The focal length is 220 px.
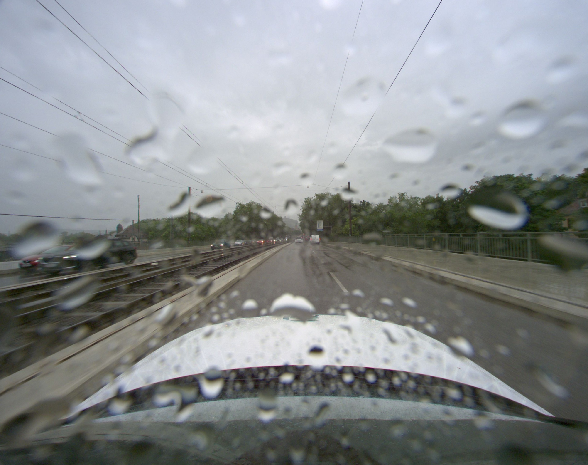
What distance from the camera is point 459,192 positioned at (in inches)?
2115

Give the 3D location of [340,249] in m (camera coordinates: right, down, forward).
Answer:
(4.20, 1.78, 21.89)

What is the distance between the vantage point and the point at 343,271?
8.74m

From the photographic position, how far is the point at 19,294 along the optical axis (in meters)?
6.15

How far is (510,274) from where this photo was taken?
6.42 metres

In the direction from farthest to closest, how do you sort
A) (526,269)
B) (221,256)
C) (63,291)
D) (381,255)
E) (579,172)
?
1. (579,172)
2. (221,256)
3. (381,255)
4. (526,269)
5. (63,291)

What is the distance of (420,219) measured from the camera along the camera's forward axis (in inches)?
1831

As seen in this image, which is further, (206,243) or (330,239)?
(330,239)

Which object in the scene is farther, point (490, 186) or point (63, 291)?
point (490, 186)

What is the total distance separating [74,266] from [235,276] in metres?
9.92

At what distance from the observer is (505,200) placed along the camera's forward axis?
3219 centimetres

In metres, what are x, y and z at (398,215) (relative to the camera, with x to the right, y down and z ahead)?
(21.53, -3.37, 47.26)

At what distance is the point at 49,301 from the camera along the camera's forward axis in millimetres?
4891

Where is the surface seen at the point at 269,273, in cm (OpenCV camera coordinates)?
(-105, 156, 820)

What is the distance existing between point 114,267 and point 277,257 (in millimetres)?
8460

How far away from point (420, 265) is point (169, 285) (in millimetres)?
9152

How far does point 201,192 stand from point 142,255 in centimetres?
1580

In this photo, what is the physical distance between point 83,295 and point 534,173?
65.5m

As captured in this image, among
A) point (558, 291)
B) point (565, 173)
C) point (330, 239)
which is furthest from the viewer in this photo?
point (330, 239)

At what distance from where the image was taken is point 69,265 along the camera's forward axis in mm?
11020

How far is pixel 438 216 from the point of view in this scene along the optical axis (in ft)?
177

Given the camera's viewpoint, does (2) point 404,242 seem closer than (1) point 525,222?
Yes

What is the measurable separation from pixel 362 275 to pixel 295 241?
4106 centimetres
